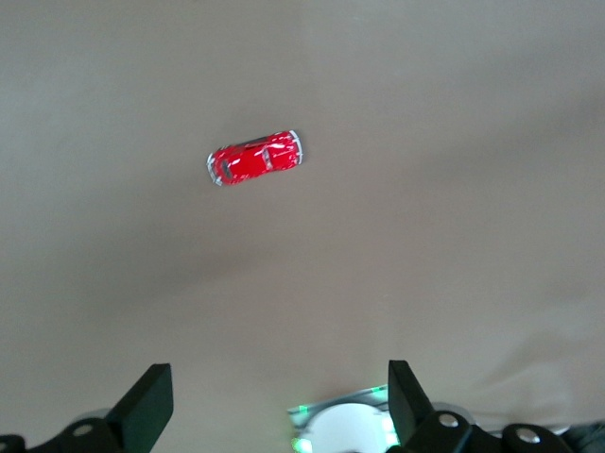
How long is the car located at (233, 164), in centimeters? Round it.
About 12 cm

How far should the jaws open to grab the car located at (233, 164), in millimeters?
About 44 mm

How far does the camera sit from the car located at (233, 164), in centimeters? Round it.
About 44 cm

